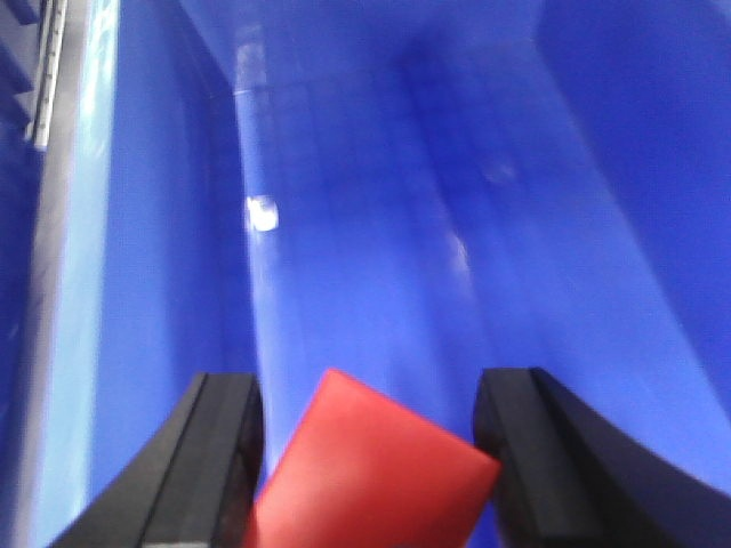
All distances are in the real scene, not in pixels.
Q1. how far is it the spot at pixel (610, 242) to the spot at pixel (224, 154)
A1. The direct distance between the spot at pixel (610, 242) and the spot at pixel (224, 154) works out to 31.4 cm.

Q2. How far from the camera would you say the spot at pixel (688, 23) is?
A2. Relative to the camera, the spot at pixel (688, 23) sits at a depth of 33.2 cm.

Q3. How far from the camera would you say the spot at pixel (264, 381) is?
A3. In camera coordinates, the spot at pixel (264, 381) has a depth of 37.9 cm.

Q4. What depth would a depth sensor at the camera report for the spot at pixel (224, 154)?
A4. In this image, the depth of the spot at pixel (224, 154) is roughly 47.8 cm.

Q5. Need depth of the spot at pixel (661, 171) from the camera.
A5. The camera sees the spot at pixel (661, 171) at a depth of 38.0 cm.

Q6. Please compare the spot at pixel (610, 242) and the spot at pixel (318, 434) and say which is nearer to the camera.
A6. The spot at pixel (610, 242) and the spot at pixel (318, 434) differ in depth, and the closer of them is the spot at pixel (318, 434).

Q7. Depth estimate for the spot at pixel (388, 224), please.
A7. Measured from the camera, the spot at pixel (388, 224) is 43.6 cm away.

